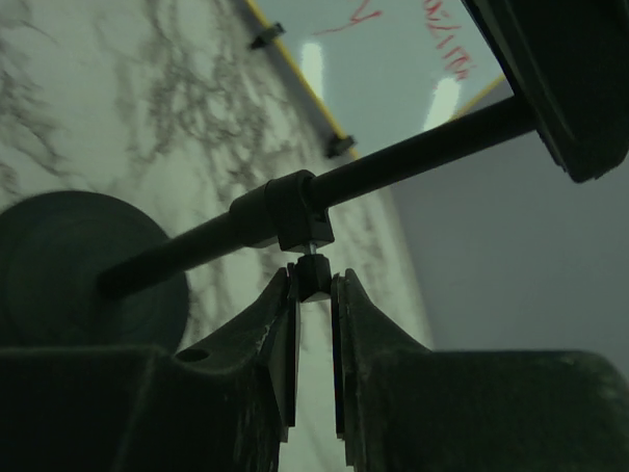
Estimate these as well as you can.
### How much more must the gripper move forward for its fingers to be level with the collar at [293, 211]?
0.008 meters.

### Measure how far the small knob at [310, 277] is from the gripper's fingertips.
0.016 meters.

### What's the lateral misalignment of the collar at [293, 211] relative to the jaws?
Left by 0.008 meters.

